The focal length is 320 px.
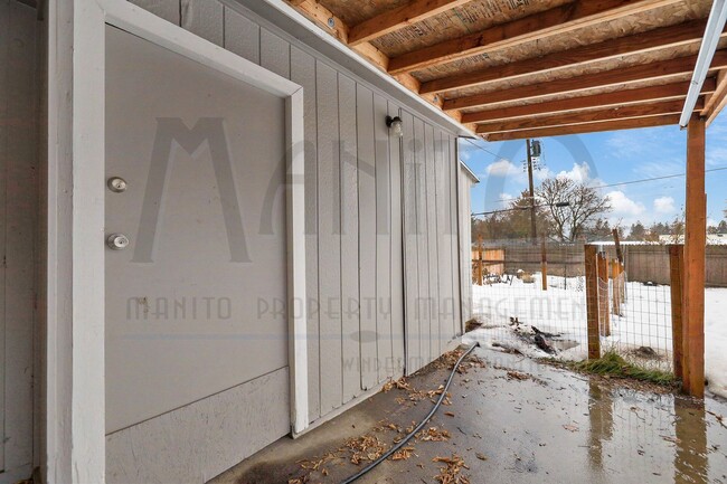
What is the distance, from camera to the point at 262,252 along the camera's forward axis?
1876 mm

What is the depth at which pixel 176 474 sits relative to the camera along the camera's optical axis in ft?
4.88

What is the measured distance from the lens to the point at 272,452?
6.07 feet

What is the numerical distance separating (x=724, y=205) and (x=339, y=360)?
487 inches

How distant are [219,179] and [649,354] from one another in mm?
4226

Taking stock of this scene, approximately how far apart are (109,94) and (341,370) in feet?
6.69

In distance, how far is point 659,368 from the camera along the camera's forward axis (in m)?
2.97

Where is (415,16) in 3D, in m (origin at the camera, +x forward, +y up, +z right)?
(1.79, 1.26, 0.29)

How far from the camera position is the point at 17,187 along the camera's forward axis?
4.23 ft

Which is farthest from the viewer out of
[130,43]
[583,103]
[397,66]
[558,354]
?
[558,354]

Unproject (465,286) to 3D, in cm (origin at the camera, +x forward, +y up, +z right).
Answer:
(474, -66, 151)

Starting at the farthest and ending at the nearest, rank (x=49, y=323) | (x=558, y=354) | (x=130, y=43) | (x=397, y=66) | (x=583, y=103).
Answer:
1. (x=558, y=354)
2. (x=583, y=103)
3. (x=397, y=66)
4. (x=130, y=43)
5. (x=49, y=323)

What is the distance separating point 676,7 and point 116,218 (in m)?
3.05

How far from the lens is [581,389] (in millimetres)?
2684

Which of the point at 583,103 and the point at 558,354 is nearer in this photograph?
the point at 583,103

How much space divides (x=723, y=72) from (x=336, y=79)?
2623mm

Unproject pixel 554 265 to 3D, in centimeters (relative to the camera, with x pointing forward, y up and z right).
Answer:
(863, -63, 514)

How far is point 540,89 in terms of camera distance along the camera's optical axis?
269cm

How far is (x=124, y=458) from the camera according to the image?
1336 mm

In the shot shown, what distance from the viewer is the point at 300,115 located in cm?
204

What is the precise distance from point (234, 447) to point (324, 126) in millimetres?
2029

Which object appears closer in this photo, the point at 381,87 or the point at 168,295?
the point at 168,295

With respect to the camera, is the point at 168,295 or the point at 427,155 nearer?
the point at 168,295
